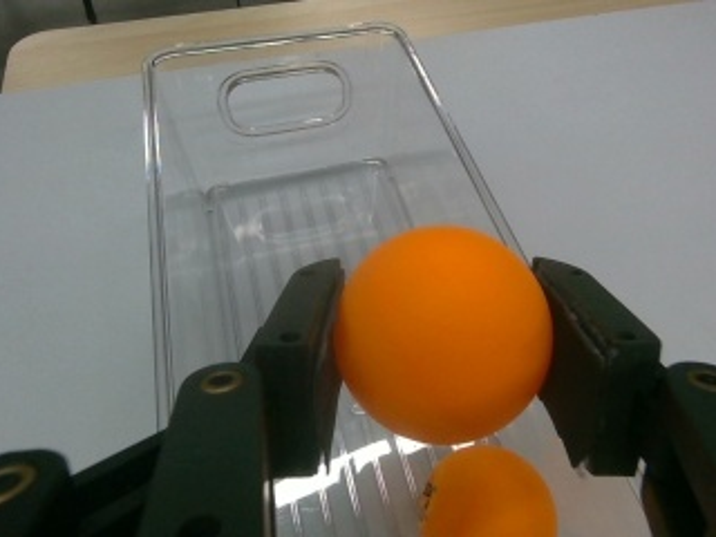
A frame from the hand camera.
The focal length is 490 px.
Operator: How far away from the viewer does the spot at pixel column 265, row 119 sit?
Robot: 271 mm
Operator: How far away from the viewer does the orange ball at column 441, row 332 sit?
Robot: 72 mm
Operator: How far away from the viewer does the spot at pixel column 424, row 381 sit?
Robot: 76 mm
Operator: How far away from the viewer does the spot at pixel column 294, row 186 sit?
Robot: 244 mm
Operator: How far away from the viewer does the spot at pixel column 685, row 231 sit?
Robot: 229 mm
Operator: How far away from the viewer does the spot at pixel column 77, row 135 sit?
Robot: 266 mm
